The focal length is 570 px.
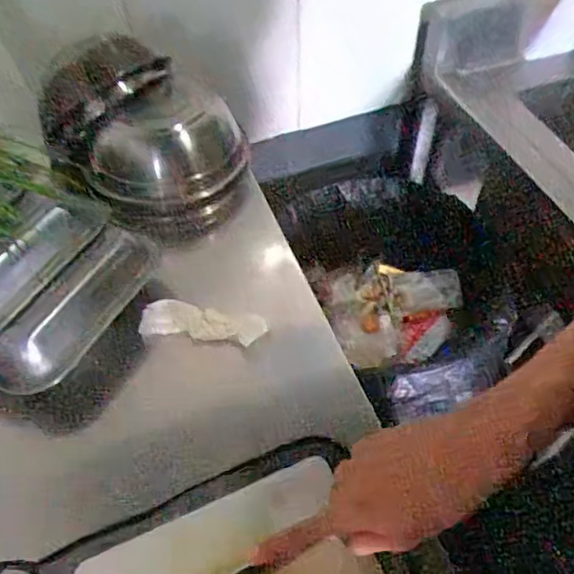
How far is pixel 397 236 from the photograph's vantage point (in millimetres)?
1167

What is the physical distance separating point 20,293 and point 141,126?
9.83 inches

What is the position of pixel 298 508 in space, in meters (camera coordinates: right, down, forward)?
(0.010, 0.186, 0.482)

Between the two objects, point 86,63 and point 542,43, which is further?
point 542,43

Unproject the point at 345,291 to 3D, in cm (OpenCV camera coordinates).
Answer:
(11.7, 0.8, 114.0)

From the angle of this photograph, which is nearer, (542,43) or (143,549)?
(143,549)

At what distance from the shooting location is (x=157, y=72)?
723 millimetres

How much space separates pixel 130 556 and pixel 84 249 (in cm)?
28.9

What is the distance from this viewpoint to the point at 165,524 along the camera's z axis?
1.598ft

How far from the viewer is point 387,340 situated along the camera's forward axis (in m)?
1.04

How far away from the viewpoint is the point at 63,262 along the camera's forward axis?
56.6 centimetres

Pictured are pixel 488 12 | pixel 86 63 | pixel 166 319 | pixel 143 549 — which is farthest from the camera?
pixel 488 12

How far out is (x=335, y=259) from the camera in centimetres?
117.4

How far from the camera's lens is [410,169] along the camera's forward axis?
111.6cm

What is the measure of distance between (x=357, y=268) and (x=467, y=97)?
1.259 feet

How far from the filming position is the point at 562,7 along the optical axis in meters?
0.95

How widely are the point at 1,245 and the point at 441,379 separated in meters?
0.62

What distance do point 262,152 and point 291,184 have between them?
0.09m

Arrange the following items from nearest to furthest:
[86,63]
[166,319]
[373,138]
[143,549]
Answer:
[143,549], [166,319], [86,63], [373,138]

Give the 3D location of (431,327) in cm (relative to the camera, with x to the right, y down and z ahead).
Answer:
(26.8, 7.5, 106.2)

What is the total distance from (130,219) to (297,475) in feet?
1.28

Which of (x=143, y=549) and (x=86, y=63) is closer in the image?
(x=143, y=549)

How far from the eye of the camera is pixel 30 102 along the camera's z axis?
0.66 m
